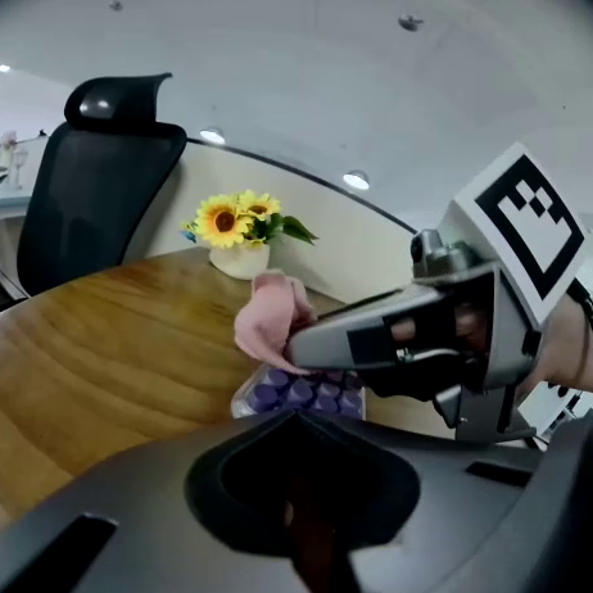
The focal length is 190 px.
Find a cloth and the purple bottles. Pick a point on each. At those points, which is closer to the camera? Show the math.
Cloth: pixel (271, 317), depth ≈ 11.5 cm
Purple bottles: pixel (308, 397), depth ≈ 13.5 cm
Depths: 11.5 < 13.5
Closer to the camera: cloth
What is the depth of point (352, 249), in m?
0.493
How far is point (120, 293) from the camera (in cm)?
18.0
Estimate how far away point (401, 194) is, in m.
3.366
